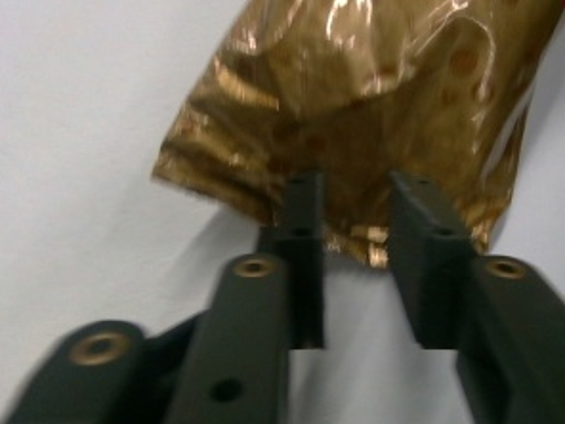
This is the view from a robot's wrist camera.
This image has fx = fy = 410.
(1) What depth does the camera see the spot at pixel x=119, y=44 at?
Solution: 16.7 cm.
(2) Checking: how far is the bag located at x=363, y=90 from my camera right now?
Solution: 9.3 cm.
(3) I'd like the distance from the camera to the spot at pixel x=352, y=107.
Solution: 9.4 cm.
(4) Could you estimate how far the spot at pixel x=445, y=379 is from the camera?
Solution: 9.8 cm.
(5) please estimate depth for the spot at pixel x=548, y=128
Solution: 13.1 cm.
